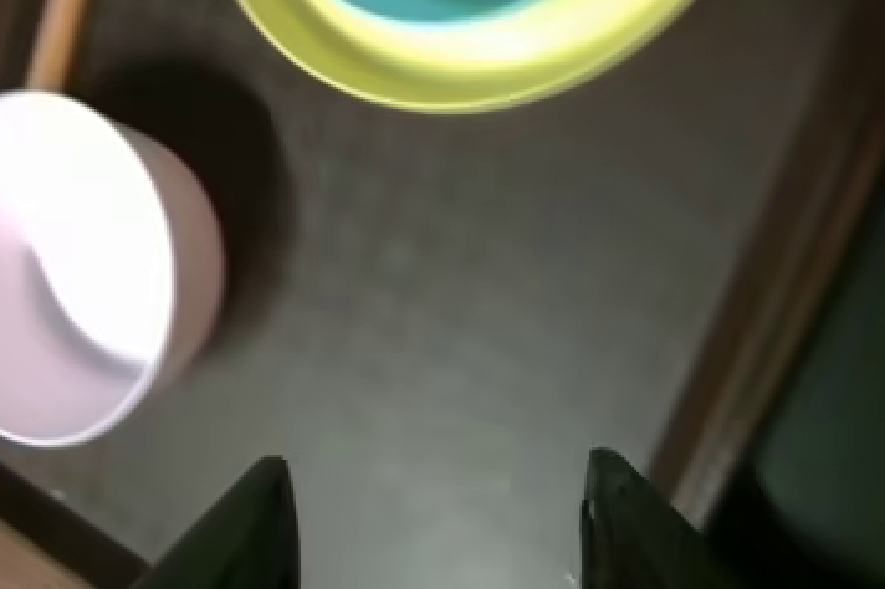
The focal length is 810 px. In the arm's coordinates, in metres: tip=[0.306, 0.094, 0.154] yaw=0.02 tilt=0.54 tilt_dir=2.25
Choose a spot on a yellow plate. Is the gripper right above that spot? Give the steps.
Yellow plate: pixel (493, 60)
Going straight down, the gripper lands at: (608, 335)
Error right in the picture ≈ -0.033 m
Error up in the picture ≈ 0.085 m
Picture right, in the arm's axes = (cos(yaw), sin(yaw)) = (cos(0.02), sin(0.02)) = (1.000, 0.020)
Picture up, in the arm's axes = (-sin(yaw), cos(yaw)) = (-0.020, 1.000)
Move = error right × picture right + error up × picture up = -0.033 × (1.000, 0.020) + 0.085 × (-0.020, 1.000) = (-0.035, 0.084) m
Goal = tip + move = (0.306, 0.094) + (-0.035, 0.084) = (0.271, 0.178) m
Distance to move = √((-0.035)² + 0.084²) = 0.091 m
Lined up (within 0.02 m)? 0.091 ≥ 0.02, so no
